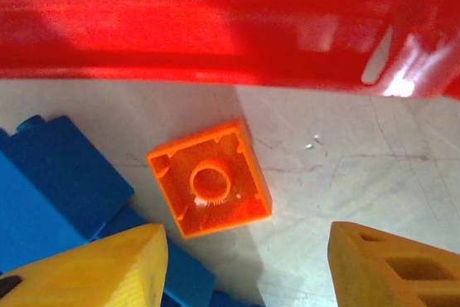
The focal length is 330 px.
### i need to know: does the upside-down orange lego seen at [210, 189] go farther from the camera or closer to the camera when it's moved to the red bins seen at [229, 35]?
Closer

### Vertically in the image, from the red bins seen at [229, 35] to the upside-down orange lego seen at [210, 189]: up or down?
Down

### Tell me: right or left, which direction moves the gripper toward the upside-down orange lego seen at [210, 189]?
Left

